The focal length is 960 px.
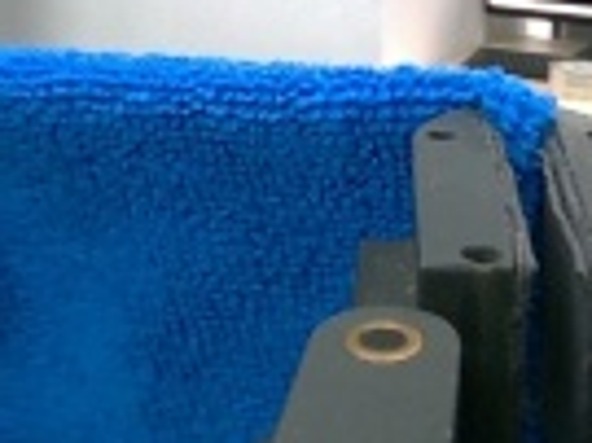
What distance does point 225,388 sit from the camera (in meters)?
0.156

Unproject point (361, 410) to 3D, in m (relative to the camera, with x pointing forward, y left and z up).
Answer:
(0.058, -0.004, -0.011)

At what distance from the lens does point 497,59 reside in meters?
1.611

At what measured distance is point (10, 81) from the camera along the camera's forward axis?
15.2 centimetres

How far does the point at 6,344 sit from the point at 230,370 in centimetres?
4.5

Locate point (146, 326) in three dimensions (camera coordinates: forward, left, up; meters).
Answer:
(0.161, 0.023, -0.017)

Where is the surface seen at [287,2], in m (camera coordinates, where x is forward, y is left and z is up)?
(1.477, 0.010, 0.343)

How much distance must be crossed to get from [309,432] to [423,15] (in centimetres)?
152.4

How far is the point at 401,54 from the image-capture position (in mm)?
1487

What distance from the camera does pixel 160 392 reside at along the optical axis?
0.166m

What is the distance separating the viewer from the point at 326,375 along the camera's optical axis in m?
0.063

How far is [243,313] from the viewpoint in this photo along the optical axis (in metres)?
0.148

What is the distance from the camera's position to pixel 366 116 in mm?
122

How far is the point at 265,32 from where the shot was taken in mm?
1514

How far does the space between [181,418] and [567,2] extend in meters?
1.648
